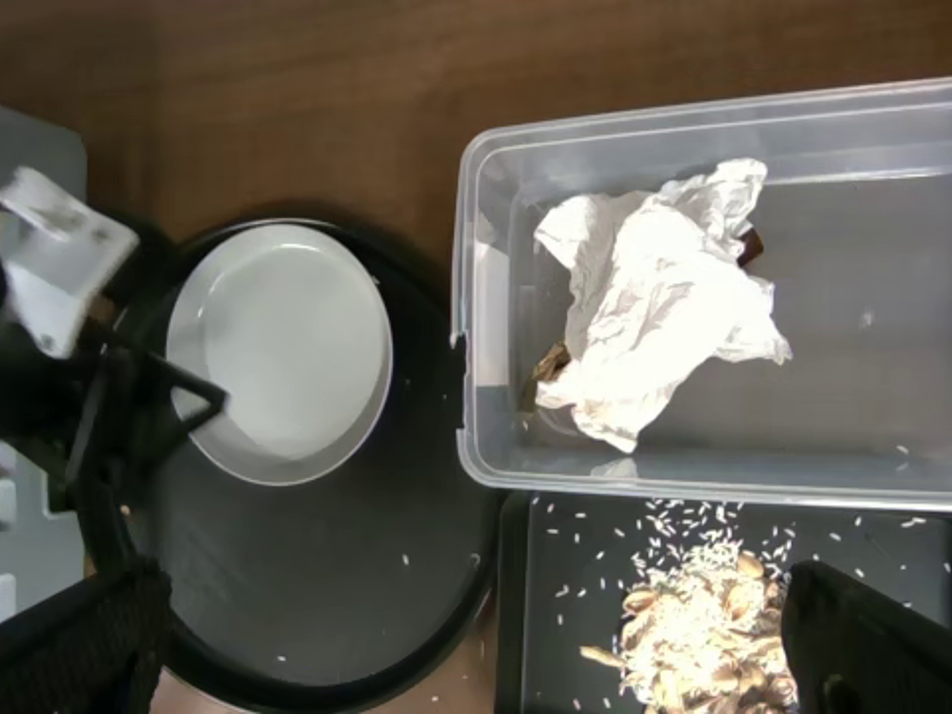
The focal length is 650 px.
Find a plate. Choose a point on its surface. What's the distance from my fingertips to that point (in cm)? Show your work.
Where the fingertips would meet: at (470, 592), depth ≈ 9.5 cm
Plate: at (276, 320), depth ≈ 48.3 cm
Ahead = object depth - fingertip depth = 48.3 - 9.5 = 38.8 cm
Right of the fingertips ≈ -14.6 cm
Down from the fingertips ≈ -6.1 cm
Distance = √(ahead² + right² + down²) = √(38.8² + (-14.6)² + (-6.1)²) = 41.9 cm
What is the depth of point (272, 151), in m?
0.50
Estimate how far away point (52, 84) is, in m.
0.56
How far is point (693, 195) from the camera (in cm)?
35.5
